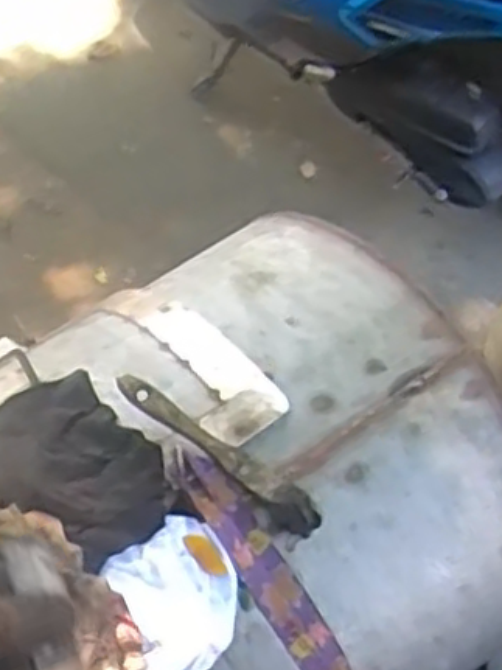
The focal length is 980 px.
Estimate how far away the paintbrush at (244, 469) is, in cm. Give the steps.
Edge pixels: (128, 375), (312, 534)
Actual size across the view: about 18.0 cm
Size in pixels = sqrt((312 - 128)^2 + (534 - 375)^2) = 243 px
Depth = focal length * actual size / size in pixels = 980 * 18.0 / 243 = 72.6 cm
